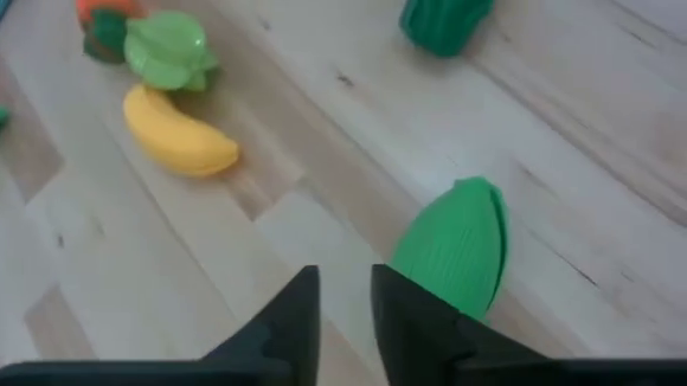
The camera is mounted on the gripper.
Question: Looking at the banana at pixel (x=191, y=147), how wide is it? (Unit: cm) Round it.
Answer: around 3 centimetres

